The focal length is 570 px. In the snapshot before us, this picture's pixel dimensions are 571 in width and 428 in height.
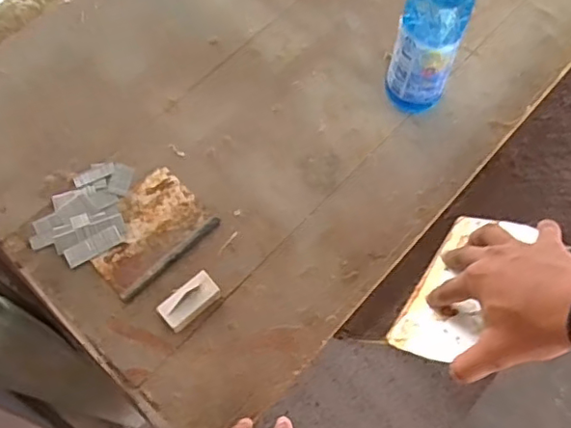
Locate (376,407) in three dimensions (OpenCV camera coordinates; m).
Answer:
(0.078, 0.165, 0.491)

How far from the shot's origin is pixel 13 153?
2.006 feet

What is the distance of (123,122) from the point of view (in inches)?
24.63

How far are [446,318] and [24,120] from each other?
48.6cm

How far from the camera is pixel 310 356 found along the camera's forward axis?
1.688 feet

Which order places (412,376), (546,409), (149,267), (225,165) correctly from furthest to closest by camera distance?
(546,409)
(225,165)
(149,267)
(412,376)

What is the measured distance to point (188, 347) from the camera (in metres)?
0.526

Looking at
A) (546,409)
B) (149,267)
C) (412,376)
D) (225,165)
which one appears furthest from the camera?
(546,409)

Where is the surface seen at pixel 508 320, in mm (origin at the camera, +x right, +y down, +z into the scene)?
(158, 76, 407)

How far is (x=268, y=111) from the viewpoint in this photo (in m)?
0.637

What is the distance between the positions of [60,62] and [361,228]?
38.9cm

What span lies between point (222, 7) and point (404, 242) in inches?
13.90

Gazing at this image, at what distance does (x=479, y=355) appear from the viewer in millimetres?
422

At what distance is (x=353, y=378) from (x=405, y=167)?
229 mm

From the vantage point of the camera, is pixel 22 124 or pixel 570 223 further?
pixel 22 124

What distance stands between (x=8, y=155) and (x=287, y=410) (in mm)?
394

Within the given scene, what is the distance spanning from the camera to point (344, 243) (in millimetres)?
569

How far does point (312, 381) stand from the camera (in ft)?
1.646

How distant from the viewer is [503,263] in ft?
1.408

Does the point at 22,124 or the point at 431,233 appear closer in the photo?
the point at 431,233

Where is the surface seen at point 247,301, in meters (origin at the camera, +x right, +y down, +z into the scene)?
(-0.036, 0.083, 0.546)

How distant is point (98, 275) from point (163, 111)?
7.64 inches
